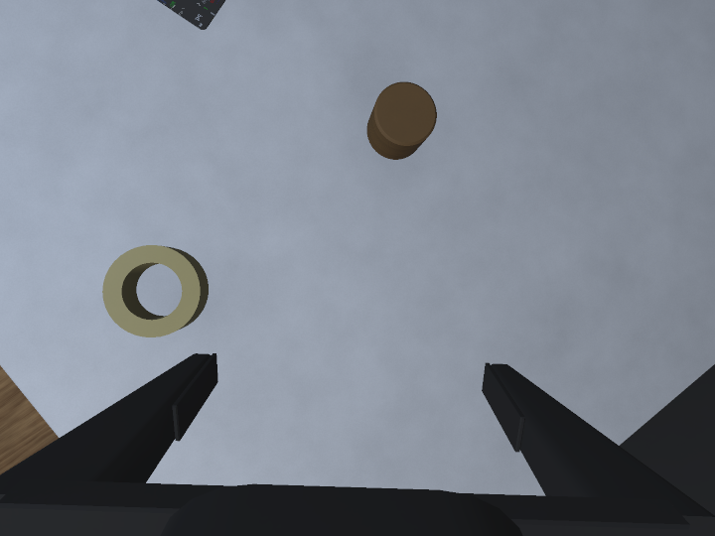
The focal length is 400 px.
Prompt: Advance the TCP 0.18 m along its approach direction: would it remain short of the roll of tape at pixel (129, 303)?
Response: no

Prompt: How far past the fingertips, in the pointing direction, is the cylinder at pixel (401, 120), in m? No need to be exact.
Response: 0.12 m

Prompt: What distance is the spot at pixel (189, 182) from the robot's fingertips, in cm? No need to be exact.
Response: 17 cm

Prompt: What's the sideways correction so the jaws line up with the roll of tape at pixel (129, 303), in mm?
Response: left 128 mm

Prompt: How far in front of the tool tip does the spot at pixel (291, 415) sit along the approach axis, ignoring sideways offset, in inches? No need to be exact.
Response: 4 in

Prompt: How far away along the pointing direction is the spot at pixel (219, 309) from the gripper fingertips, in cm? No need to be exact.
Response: 11 cm

